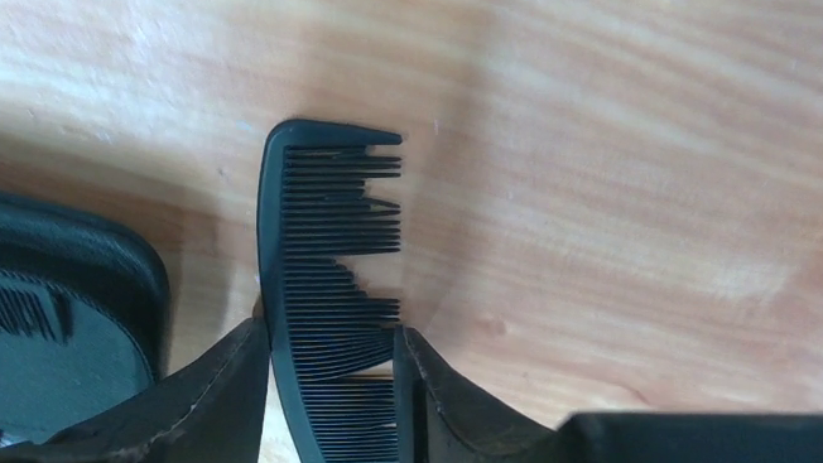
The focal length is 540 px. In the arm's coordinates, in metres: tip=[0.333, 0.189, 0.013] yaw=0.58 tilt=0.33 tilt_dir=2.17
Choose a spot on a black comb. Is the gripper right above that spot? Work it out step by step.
Black comb: pixel (322, 221)
Spot straight below the gripper: (330, 333)
Gap right in the image ≈ -0.001 m
Gap up in the image ≈ 0.035 m
Image right, in the arm's axes = (cos(yaw), sin(yaw)) = (cos(0.58), sin(0.58)) = (0.836, 0.548)
Image up, in the arm's axes = (-sin(yaw), cos(yaw)) = (-0.548, 0.836)
Move = gap right × image right + gap up × image up = -0.001 × (0.836, 0.548) + 0.035 × (-0.548, 0.836) = (-0.020, 0.029) m
Target = tip + move = (0.333, 0.189) + (-0.020, 0.029) = (0.313, 0.218) m
Length of the move = √((-0.020)² + 0.029²) = 0.035 m
Lined up (within 0.02 m)? 0.035 ≥ 0.02, so no
